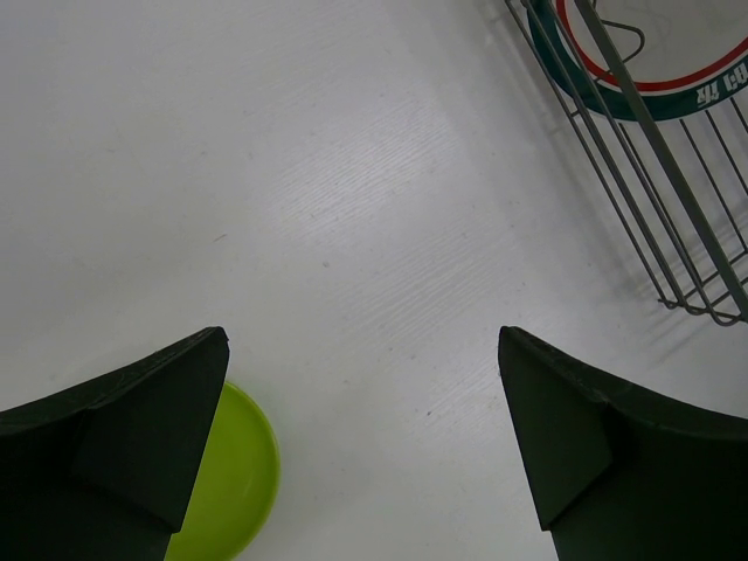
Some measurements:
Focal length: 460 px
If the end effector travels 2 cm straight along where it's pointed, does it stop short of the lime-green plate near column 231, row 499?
no
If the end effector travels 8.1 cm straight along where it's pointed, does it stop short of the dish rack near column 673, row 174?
yes
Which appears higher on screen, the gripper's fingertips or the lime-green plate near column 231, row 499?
the gripper's fingertips
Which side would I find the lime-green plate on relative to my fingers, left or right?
left
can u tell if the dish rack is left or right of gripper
right
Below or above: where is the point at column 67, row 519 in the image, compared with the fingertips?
below
